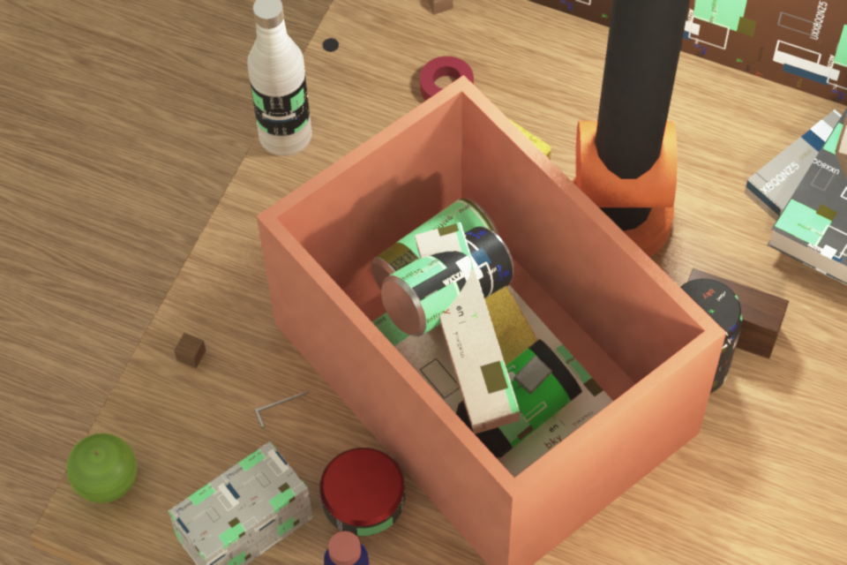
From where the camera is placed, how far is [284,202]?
1.840 metres

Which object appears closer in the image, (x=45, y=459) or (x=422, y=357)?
(x=422, y=357)

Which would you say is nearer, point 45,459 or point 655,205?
point 655,205

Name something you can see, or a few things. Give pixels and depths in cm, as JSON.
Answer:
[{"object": "block", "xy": [190, 350], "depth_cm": 198.5}, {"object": "can", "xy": [363, 491], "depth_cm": 189.0}]

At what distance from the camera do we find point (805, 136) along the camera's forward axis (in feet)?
6.885

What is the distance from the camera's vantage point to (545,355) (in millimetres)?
1872

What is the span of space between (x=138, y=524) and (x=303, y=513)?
170 millimetres

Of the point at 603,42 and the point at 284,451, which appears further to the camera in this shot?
the point at 603,42

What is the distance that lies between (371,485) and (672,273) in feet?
1.359

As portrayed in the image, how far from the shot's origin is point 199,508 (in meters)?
1.838

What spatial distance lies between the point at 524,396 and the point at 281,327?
29.8 cm

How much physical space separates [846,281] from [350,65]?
0.614 m

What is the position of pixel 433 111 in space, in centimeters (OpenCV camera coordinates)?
(1.0, -17.0, 189.3)

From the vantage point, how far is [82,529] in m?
1.912

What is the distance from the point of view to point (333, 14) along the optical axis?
2.226 m

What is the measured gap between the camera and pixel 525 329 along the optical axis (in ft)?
6.394

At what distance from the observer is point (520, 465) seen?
1910mm

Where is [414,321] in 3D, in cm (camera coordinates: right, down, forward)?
(-0.9, 3.8, 182.6)
